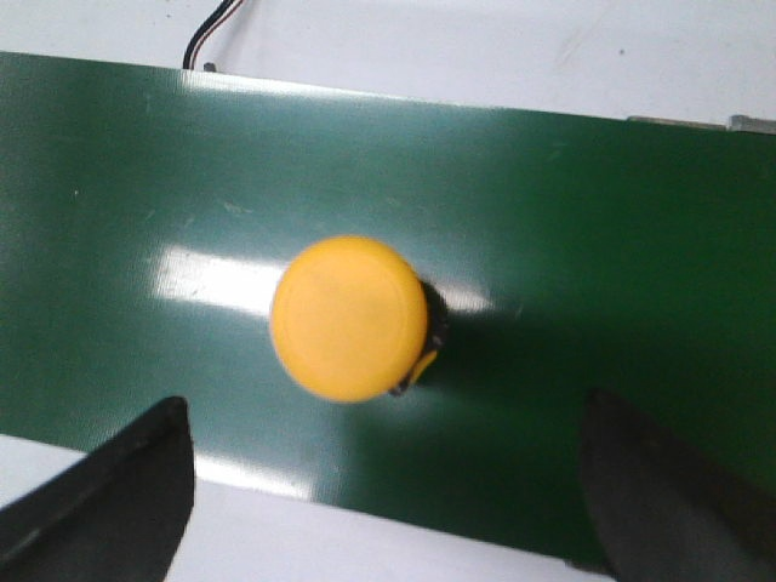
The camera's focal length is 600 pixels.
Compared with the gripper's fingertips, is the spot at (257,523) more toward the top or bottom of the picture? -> bottom
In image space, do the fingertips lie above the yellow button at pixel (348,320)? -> no
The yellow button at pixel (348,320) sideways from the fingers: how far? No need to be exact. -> left: 1 cm
